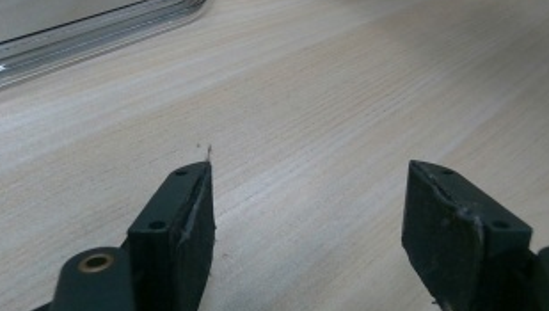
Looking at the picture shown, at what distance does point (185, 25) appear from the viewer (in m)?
0.18

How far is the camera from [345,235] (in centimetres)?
13.1

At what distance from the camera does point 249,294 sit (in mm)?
113

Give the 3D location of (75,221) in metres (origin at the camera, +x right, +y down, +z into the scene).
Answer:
(-0.059, 0.020, 0.115)

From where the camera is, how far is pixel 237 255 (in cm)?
11.9

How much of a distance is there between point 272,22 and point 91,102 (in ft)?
0.32

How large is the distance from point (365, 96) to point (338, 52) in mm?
31

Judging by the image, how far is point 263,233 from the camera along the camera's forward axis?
12.5 cm

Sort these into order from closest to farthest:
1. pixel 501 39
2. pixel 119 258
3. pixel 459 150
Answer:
pixel 119 258
pixel 459 150
pixel 501 39

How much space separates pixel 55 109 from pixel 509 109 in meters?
0.20

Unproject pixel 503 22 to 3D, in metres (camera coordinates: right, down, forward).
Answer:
(0.149, -0.087, 0.249)

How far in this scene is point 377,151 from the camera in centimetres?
15.7

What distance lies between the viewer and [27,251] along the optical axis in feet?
0.35

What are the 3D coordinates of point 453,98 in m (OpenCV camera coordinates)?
(0.089, -0.028, 0.190)

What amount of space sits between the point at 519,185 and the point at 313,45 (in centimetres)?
11.3

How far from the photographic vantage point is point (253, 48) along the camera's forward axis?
179mm

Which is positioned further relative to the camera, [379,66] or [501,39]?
[501,39]

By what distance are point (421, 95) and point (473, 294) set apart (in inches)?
5.27

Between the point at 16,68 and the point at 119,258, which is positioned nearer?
the point at 119,258

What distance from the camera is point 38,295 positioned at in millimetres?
101

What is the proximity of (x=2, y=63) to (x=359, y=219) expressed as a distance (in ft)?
0.47

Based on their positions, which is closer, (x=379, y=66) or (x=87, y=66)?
(x=87, y=66)

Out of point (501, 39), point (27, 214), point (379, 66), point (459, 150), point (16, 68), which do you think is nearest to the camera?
point (27, 214)
